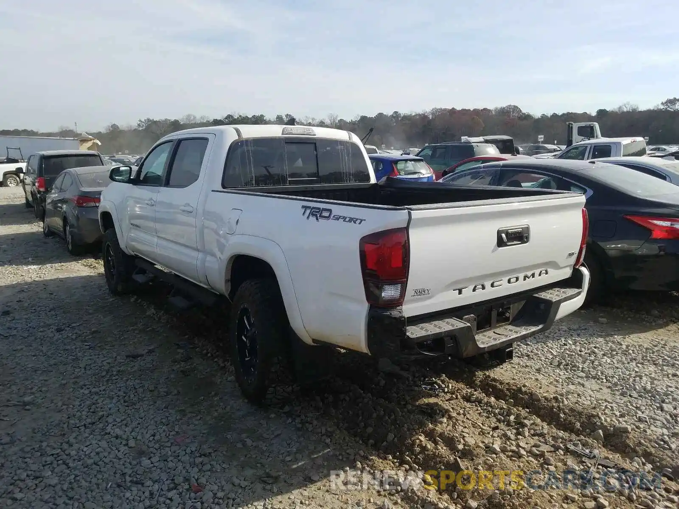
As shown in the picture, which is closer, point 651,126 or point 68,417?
point 68,417

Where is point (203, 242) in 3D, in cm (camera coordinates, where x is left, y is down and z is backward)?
(115, -10, -448)

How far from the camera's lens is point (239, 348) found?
4.05 metres

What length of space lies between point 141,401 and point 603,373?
3686mm

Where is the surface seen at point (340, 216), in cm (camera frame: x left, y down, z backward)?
(-1, -22, -302)

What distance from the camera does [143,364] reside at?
15.7 feet

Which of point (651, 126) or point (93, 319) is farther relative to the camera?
point (651, 126)

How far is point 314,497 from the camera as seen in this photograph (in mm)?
2926

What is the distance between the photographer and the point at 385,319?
2816 millimetres

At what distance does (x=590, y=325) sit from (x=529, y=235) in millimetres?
2551

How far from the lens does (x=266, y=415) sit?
3.83 m

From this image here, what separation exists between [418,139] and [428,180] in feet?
123

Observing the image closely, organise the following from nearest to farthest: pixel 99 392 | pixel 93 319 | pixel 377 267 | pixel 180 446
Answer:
pixel 377 267 → pixel 180 446 → pixel 99 392 → pixel 93 319

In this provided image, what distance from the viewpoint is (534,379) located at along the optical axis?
4.20 metres

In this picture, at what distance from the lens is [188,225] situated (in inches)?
185

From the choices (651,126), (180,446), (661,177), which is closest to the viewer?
(180,446)

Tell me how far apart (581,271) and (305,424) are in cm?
232

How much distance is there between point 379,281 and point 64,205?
344 inches

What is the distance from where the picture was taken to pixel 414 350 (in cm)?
291

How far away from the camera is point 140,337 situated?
5469 millimetres

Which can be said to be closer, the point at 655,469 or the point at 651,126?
the point at 655,469

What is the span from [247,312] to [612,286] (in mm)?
3933

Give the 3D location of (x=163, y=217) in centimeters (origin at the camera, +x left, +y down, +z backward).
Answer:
(175, -37, -521)
